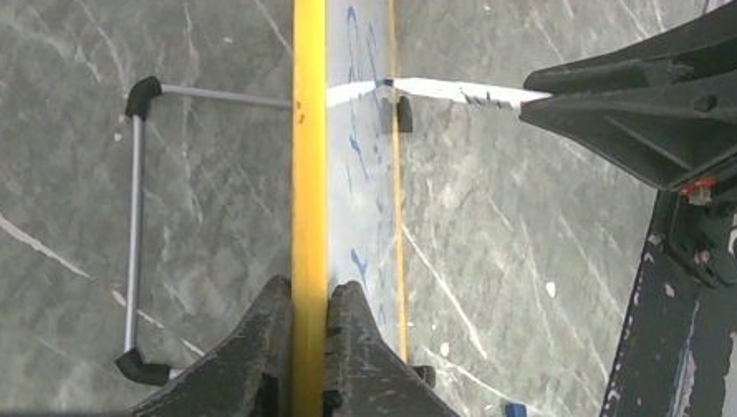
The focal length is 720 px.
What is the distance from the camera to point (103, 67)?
1.206 ft

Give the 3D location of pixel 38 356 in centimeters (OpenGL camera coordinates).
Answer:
(-14.8, -6.6, -31.5)

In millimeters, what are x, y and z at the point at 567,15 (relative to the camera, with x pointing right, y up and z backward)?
(165, 161, -599)

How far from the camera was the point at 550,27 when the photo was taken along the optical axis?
584 mm

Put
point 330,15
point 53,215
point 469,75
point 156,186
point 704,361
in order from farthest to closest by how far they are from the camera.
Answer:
point 704,361
point 469,75
point 156,186
point 53,215
point 330,15

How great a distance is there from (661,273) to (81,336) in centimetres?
43.7

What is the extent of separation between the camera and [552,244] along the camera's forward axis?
51.5 centimetres

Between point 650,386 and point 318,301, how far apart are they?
472 mm

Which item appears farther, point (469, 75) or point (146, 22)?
point (469, 75)

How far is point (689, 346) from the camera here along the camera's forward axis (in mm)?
561

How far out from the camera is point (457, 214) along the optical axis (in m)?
0.474

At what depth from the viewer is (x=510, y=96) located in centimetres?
34.0

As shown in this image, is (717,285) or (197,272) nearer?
(197,272)

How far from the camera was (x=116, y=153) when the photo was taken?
0.360m

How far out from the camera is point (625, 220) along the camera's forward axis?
56.6cm

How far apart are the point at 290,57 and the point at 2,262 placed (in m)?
0.203

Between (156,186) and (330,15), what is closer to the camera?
(330,15)

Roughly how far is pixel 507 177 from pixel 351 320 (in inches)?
16.05

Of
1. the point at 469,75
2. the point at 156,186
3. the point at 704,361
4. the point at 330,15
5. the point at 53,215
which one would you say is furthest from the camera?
the point at 704,361

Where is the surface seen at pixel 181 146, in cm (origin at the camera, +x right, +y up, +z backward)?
(-10.0, 3.3, -37.9)

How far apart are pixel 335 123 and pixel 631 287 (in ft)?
1.513

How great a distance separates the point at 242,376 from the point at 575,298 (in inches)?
17.79

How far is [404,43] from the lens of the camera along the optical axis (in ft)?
1.607
